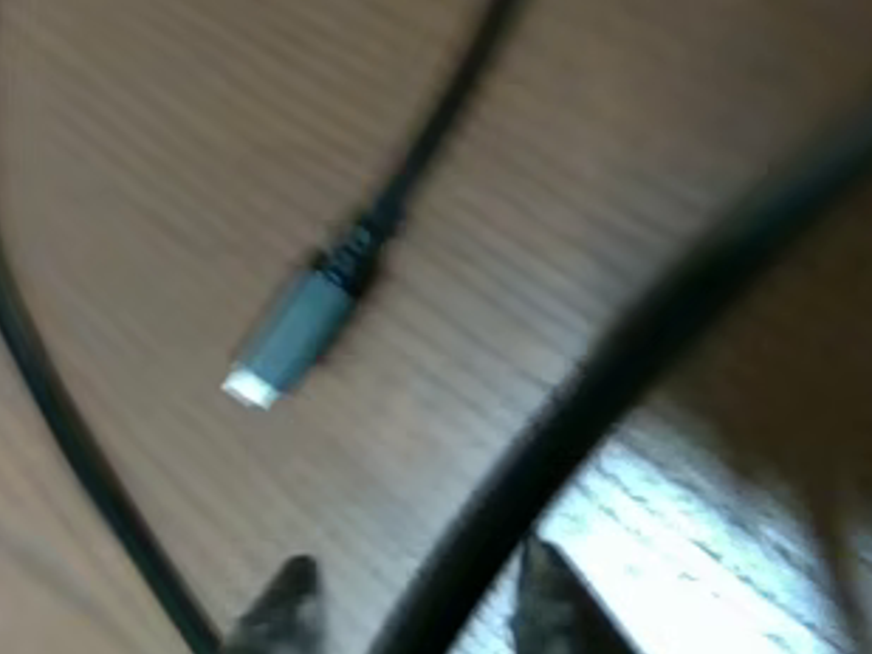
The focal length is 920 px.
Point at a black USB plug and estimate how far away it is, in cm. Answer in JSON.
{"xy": [289, 339], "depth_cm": 14.7}
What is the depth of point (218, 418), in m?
0.166
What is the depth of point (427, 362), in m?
0.138
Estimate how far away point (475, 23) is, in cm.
12.6
